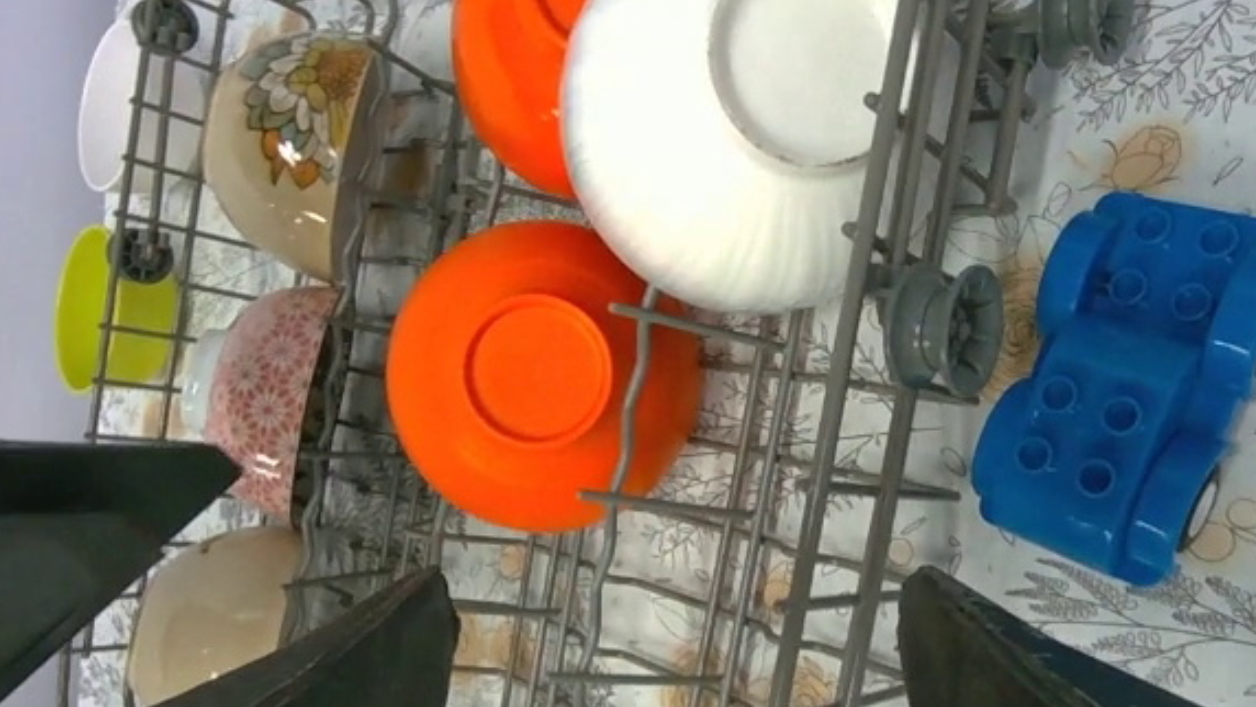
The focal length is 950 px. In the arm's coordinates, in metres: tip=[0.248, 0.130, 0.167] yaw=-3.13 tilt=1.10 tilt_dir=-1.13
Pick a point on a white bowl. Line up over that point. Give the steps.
White bowl: at (730, 34)
Where the gripper would land: (1042, 559)
Offset right in the picture ≈ -0.034 m
Offset up in the picture ≈ 0.127 m
Picture right, in the arm's axes = (cos(yaw), sin(yaw)) = (cos(-3.13), sin(-3.13)) = (-1.000, -0.012)
Picture up, in the arm's axes = (-sin(yaw), cos(yaw)) = (0.012, -1.000)
Move = offset right × picture right + offset up × picture up = -0.034 × (-1.000, -0.012) + 0.127 × (0.012, -1.000) = (0.036, -0.127) m
Target = tip + move = (0.248, 0.130) + (0.036, -0.127) = (0.284, 0.003) m
Length of the move = √(0.036² + (-0.127)²) = 0.132 m
Lined up before moving (within 0.02 m)? 0.132 ≥ 0.02, so no
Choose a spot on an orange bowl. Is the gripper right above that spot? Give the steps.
Orange bowl: at (510, 358)
Where the gripper would land: (1042, 559)
Offset right in the picture ≈ -0.128 m
Offset up in the picture ≈ 0.062 m
Picture right, in the arm's axes = (cos(yaw), sin(yaw)) = (cos(-3.13), sin(-3.13)) = (-1.000, -0.012)
Picture up, in the arm's axes = (-sin(yaw), cos(yaw)) = (0.012, -1.000)
Move = offset right × picture right + offset up × picture up = -0.128 × (-1.000, -0.012) + 0.062 × (0.012, -1.000) = (0.129, -0.060) m
Target = tip + move = (0.248, 0.130) + (0.129, -0.060) = (0.377, 0.070) m
Length of the move = √(0.129² + (-0.060)²) = 0.142 m
Lined up (within 0.02 m)? 0.142 ≥ 0.02, so no
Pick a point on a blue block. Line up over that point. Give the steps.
Blue block: at (1171, 275)
Where the gripper would land: (1042, 559)
Offset right in the picture ≈ 0.042 m
Offset up in the picture ≈ 0.073 m
Picture right, in the arm's axes = (cos(yaw), sin(yaw)) = (cos(-3.13), sin(-3.13)) = (-1.000, -0.012)
Picture up, in the arm's axes = (-sin(yaw), cos(yaw)) = (0.012, -1.000)
Move = offset right × picture right + offset up × picture up = 0.042 × (-1.000, -0.012) + 0.073 × (0.012, -1.000) = (-0.041, -0.074) m
Target = tip + move = (0.248, 0.130) + (-0.041, -0.074) = (0.207, 0.056) m
Length of the move = √((-0.041)² + (-0.074)²) = 0.085 m
Lined up before moving (within 0.02 m)? 0.085 ≥ 0.02, so no
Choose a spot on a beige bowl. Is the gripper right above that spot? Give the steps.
Beige bowl: at (214, 609)
Where the gripper would land: (1042, 559)
Offset right in the picture ≈ -0.323 m
Offset up in the picture ≈ -0.022 m
Picture right, in the arm's axes = (cos(yaw), sin(yaw)) = (cos(-3.13), sin(-3.13)) = (-1.000, -0.012)
Picture up, in the arm's axes = (-sin(yaw), cos(yaw)) = (0.012, -1.000)
Move = offset right × picture right + offset up × picture up = -0.323 × (-1.000, -0.012) + (-0.022) × (0.012, -1.000) = (0.323, 0.026) m
Target = tip + move = (0.248, 0.130) + (0.323, 0.026) = (0.571, 0.156) m
Length of the move = √(0.323² + 0.026²) = 0.324 m
Lined up (within 0.02 m)? 0.324 ≥ 0.02, so no
